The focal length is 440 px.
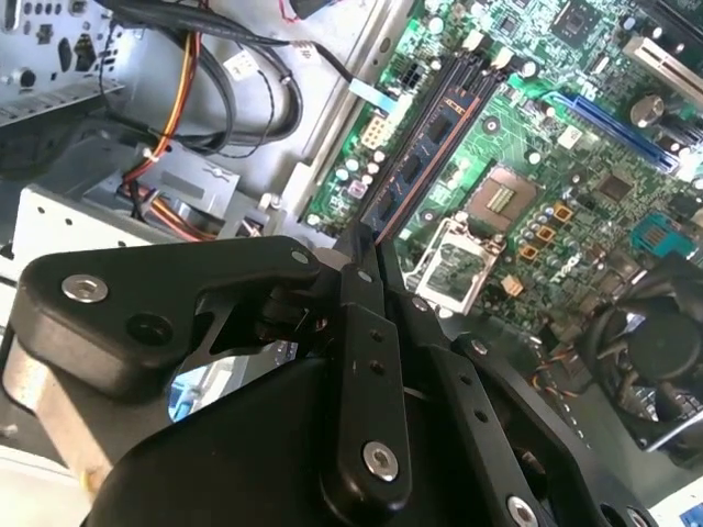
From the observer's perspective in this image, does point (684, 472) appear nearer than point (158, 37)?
Yes

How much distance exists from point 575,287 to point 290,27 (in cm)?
29.0

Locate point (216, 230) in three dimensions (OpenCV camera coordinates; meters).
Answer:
(-0.097, -0.024, 0.315)

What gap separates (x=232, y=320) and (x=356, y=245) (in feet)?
0.178

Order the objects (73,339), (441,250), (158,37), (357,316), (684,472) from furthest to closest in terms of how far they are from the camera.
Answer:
(441,250), (158,37), (684,472), (357,316), (73,339)

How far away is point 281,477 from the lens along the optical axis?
0.202 feet

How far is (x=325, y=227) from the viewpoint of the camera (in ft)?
1.071

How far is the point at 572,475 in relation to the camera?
83 millimetres

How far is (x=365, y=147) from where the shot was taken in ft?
0.966

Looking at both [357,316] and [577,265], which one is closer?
[357,316]

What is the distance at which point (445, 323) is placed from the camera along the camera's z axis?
13.11 inches

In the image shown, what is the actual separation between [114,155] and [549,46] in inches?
10.71

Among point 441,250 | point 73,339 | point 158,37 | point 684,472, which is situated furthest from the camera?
point 441,250

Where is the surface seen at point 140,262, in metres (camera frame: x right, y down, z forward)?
(-0.039, 0.000, 0.080)

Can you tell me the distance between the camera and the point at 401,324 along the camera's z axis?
0.375 ft

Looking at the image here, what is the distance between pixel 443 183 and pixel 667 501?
228 mm

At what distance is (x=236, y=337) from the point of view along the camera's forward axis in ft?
0.352

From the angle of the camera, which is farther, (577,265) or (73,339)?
(577,265)

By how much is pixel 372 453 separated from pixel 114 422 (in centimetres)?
3.8

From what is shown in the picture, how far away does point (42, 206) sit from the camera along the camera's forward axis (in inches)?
6.35

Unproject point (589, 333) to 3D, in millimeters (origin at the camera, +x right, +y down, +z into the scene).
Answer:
(172, 51, 311)

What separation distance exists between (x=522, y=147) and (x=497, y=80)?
5.2 cm

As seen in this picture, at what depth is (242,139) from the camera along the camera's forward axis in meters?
0.293
